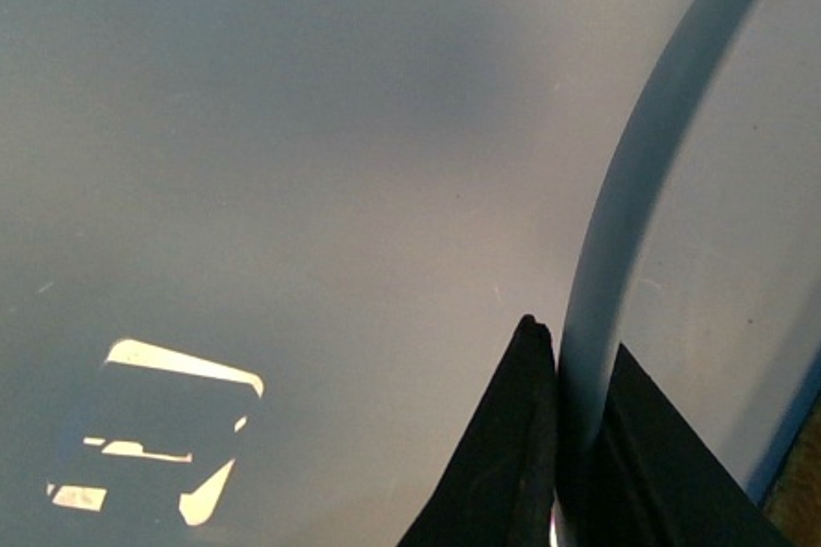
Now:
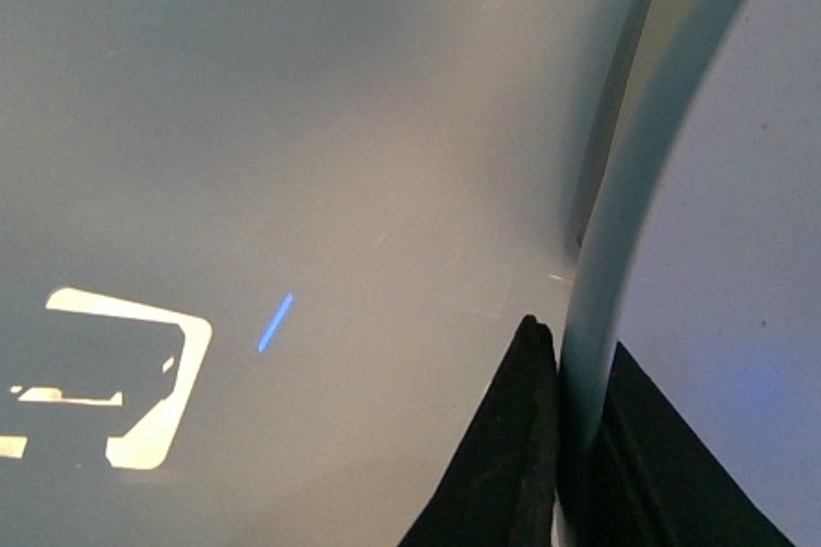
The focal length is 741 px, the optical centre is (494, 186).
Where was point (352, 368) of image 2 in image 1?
[410, 429]
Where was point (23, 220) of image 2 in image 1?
[115, 280]
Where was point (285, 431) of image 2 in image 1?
[345, 490]
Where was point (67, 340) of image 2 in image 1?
[148, 396]
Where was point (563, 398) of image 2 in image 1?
on the gripper
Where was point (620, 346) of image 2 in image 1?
on the gripper
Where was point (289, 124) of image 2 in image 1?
[360, 191]
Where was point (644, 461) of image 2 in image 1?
on the gripper
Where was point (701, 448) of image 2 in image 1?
on the gripper
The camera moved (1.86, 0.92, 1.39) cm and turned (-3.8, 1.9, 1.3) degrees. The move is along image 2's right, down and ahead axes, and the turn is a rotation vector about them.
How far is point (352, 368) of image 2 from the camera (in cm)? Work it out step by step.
Match in image 1: (410, 429)
Lens distortion: small
Without the rotation = (410, 429) rotated by (3.8, -1.9, -1.3) degrees = (392, 379)
Shift in x = 392 - 352 = 40 px
Pixels from centre = 392 - 494 = -102 px
Depth = (focal length × move right - pixels from centre × move ahead) / shift = (741 × 1.86 - (-102) × 1.39) / 40 = (1378.26 - (-141.78)) / 40 = 1520.04 / 40 = 38.0 cm
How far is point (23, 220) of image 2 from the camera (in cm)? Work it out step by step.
Match in image 1: (115, 280)
Lens distortion: small
Without the rotation = (115, 280) rotated by (3.8, -1.9, -1.3) degrees = (88, 241)
Shift in x = 88 - 23 = 65 px
Pixels from centre = 88 - 494 = -406 px
Depth = (focal length × move right - pixels from centre × move ahead) / shift = (741 × 1.86 - (-406) × 1.39) / 65 = (1378.26 - (-564.34)) / 65 = 1942.6 / 65 = 29.9 cm
